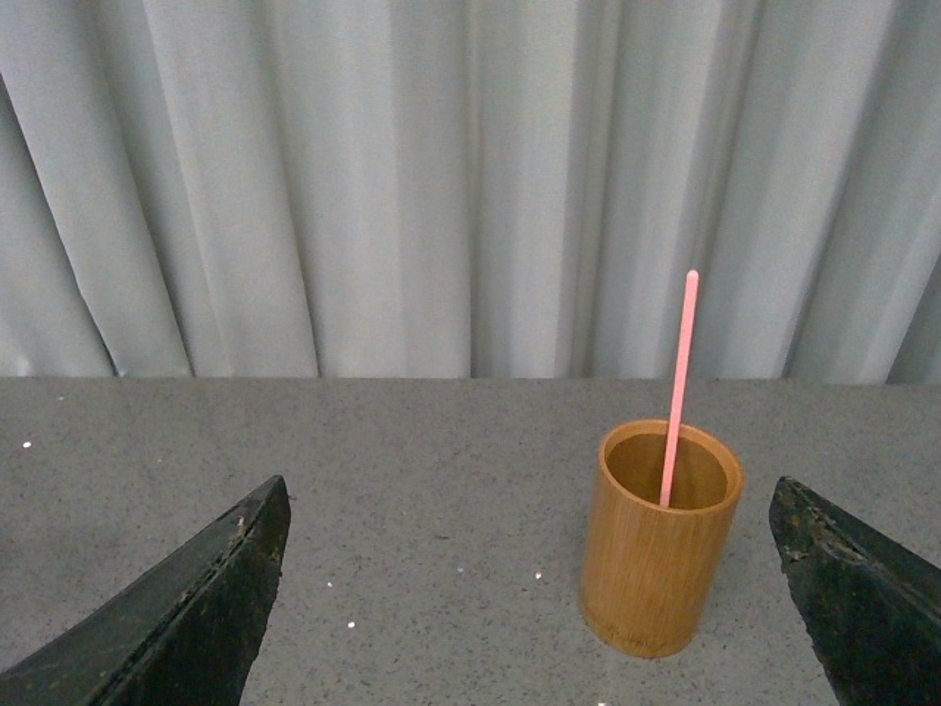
Q1. If I poke the bamboo holder @ (652, 555) on its right side, will it slide toward the centre of the photo?
A1. Yes.

Q2. Bucketing x into two bins where bin 0 is the right half, which does the bamboo holder @ (652, 555) fall in, column 1 or column 0?
A2. Column 0.

